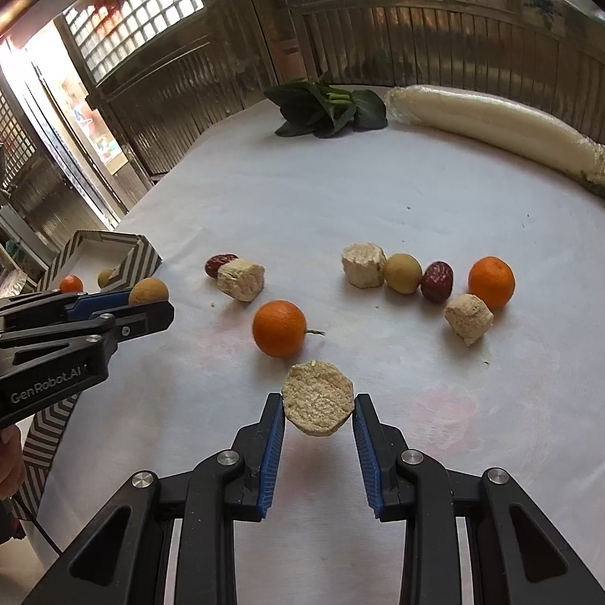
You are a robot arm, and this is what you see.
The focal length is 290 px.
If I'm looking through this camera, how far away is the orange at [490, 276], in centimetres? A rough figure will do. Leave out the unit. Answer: 14
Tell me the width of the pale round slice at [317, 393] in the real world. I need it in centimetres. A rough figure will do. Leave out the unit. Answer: 3
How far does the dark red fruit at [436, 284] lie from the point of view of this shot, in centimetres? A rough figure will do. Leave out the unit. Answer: 16
